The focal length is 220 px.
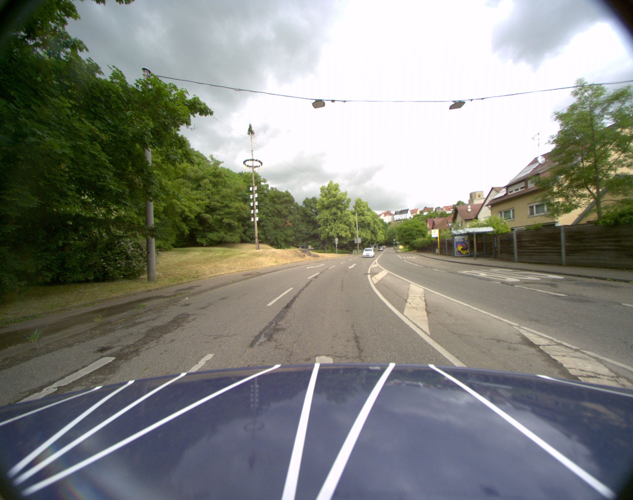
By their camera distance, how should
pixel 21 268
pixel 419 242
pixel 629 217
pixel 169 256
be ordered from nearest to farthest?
pixel 21 268 < pixel 629 217 < pixel 169 256 < pixel 419 242

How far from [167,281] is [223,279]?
8.46ft

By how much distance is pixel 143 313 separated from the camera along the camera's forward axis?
6.01m

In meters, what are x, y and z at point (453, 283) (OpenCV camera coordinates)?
(6.03, 1.35, 9.85)

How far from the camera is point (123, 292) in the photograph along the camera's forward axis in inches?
341

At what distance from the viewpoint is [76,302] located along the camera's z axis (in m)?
7.15

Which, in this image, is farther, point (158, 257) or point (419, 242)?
point (419, 242)

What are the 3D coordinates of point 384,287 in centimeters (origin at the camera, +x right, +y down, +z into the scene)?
(280, 146, 931)

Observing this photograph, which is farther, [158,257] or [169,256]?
[169,256]

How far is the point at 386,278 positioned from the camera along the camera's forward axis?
11.7 m

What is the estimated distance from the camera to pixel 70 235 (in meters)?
7.07

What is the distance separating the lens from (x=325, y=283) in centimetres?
1104

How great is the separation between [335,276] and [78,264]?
10853mm

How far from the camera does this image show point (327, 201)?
45.0 m

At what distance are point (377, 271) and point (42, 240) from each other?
1506 cm

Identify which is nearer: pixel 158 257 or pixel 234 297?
pixel 234 297

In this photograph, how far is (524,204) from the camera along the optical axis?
25.4 m

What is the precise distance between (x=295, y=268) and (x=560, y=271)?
15724mm

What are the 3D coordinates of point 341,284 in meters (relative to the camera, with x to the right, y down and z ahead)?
(1.09, 1.50, 10.33)

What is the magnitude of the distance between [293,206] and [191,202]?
127ft

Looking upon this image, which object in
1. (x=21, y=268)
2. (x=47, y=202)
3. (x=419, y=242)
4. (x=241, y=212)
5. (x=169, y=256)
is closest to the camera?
(x=47, y=202)

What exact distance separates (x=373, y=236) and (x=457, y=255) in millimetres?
45533

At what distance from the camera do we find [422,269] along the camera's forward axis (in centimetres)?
1562
